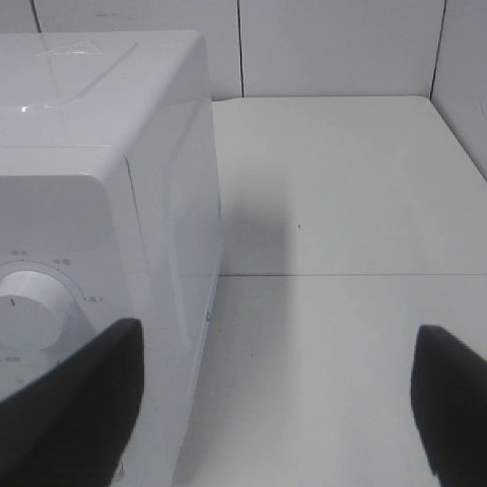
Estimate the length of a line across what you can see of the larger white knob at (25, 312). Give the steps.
True size: about 3.9 cm
Endpoints: (8, 345), (47, 274)
Apparent size = sqrt((47 - 8)^2 + (345 - 274)^2) = 81 px
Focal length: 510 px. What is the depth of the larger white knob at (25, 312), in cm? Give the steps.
Depth = focal length * true size / apparent size = 510 * 3.9 / 81 = 24.6 cm
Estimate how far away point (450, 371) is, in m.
0.101
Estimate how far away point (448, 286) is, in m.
0.532
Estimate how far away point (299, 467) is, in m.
0.368
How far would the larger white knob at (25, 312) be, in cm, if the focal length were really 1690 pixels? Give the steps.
Depth = focal length * true size / apparent size = 1690 * 3.9 / 81 = 81.4 cm
